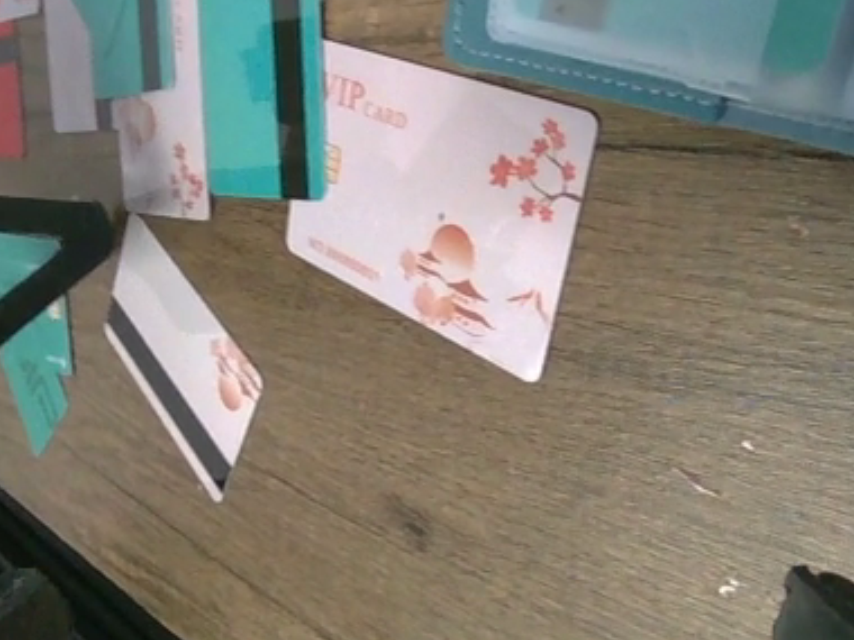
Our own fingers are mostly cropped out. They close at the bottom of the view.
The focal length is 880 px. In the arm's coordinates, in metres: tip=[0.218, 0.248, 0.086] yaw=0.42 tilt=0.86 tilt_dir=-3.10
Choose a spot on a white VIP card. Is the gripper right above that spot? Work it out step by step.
White VIP card: at (446, 218)
Going straight down, the gripper lands at: (749, 472)
Gap right in the picture ≈ -0.068 m
Gap up in the picture ≈ 0.039 m
Picture right, in the arm's axes = (cos(yaw), sin(yaw)) = (cos(0.42), sin(0.42)) = (0.913, 0.408)
Picture up, in the arm's axes = (-sin(yaw), cos(yaw)) = (-0.408, 0.913)
Move = gap right × picture right + gap up × picture up = -0.068 × (0.913, 0.408) + 0.039 × (-0.408, 0.913) = (-0.078, 0.008) m
Target = tip + move = (0.218, 0.248) + (-0.078, 0.008) = (0.140, 0.256) m
Length of the move = √((-0.078)² + 0.008²) = 0.078 m
Lined up (within 0.02 m)? 0.078 ≥ 0.02, so no
